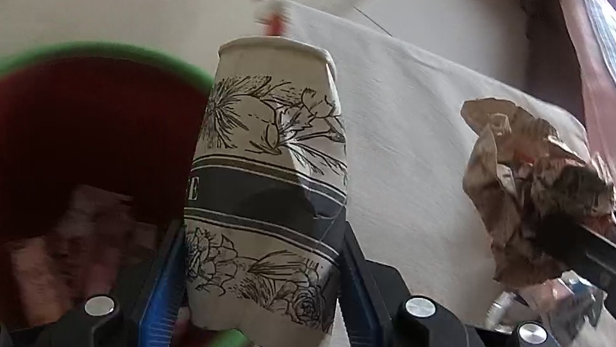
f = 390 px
Query: Is the crushed flower-print paper cup less than 0.07 m wide?
A. No
B. Yes
Result: B.
Query: Which way must the wad move to be centred horizontally in the photo, right or left?
A. right
B. left
Result: B.
Query: Seen from the wrist camera, is moving the wad toward the crushed flower-print paper cup a move to the right or to the left?
A. left
B. right
Result: A.
